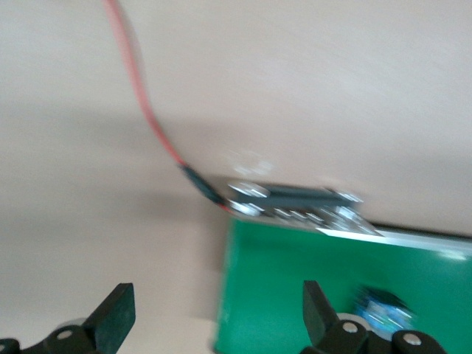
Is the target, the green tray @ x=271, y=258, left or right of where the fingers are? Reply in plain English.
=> Horizontally, the green tray @ x=271, y=258 is offset from the gripper to the right.
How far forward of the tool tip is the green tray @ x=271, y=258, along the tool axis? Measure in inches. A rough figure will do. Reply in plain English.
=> The gripper's remaining advance to be level with the green tray @ x=271, y=258 is 4 in.
